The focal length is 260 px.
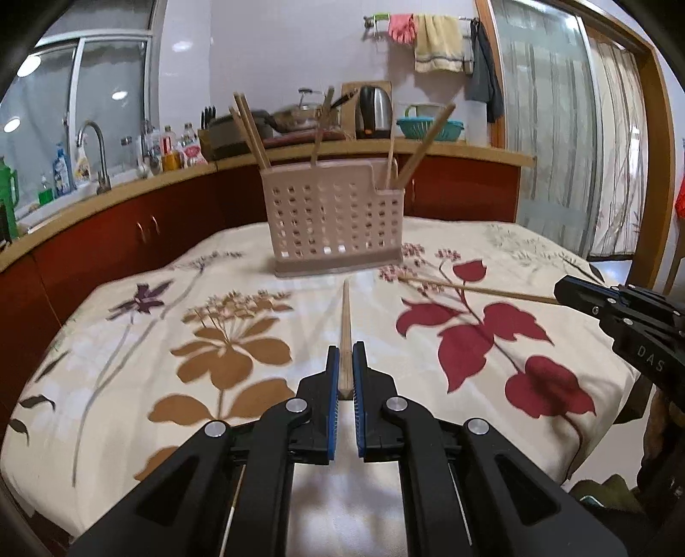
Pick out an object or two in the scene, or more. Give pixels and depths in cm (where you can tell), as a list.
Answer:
- perforated utensil holder [334, 219]: 32.5 cm
- desk [129, 386]: 17.9 cm
- wooden chopstick [345, 330]

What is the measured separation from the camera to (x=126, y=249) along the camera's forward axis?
579 millimetres

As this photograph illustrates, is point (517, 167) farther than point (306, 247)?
Yes

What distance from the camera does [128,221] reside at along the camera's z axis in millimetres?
573

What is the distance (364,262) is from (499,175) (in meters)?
0.589

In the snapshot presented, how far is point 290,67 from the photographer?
1.074m

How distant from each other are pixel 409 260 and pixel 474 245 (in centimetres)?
14.7

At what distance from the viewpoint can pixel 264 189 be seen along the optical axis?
0.298 meters

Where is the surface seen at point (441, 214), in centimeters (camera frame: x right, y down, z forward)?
(30.0, -22.8, 75.2)

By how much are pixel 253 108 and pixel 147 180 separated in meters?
0.993

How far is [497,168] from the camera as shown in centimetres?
61.9

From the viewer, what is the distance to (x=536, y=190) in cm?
122.6

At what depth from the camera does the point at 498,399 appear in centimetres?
16.6

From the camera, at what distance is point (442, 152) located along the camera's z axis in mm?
643

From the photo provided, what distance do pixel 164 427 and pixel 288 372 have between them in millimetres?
119

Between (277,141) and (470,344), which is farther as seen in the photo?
(277,141)

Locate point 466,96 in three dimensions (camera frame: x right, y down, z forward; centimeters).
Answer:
(59.1, -93.1, 91.7)

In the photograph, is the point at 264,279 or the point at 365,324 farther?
the point at 264,279
